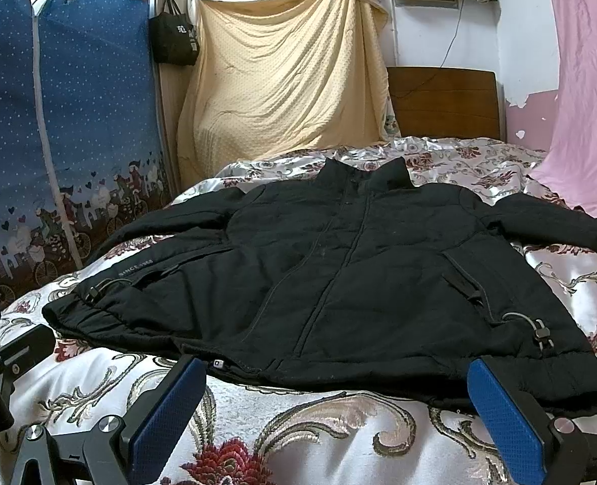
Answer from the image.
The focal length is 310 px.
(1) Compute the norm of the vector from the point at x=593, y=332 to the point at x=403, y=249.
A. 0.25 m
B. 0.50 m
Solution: A. 0.25 m
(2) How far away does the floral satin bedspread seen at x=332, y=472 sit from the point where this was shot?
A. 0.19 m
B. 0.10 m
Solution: B. 0.10 m
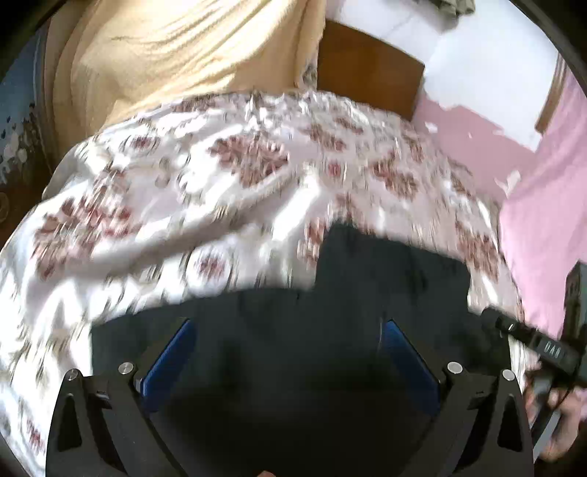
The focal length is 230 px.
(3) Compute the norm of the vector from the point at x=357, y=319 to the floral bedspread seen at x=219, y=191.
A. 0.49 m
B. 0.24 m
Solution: B. 0.24 m
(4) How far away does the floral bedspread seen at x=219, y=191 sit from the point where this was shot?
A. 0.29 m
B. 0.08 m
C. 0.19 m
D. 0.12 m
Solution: A. 0.29 m
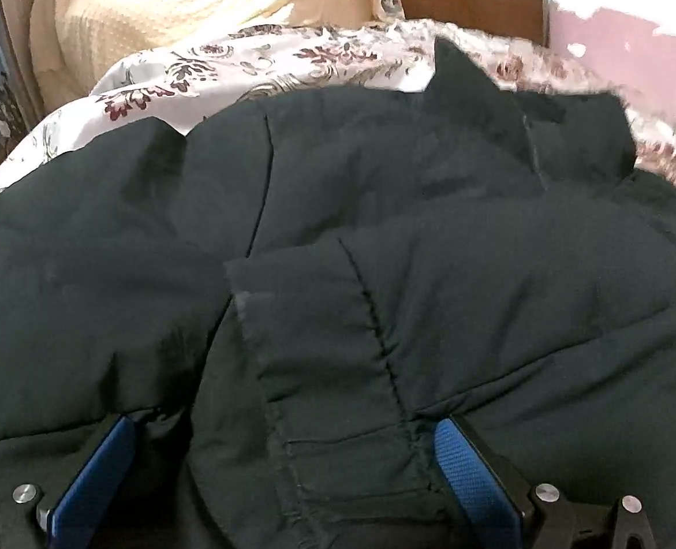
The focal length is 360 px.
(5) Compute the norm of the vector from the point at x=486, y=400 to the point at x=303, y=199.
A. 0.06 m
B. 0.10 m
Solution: B. 0.10 m
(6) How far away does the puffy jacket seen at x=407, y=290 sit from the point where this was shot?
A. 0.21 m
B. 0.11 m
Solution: B. 0.11 m
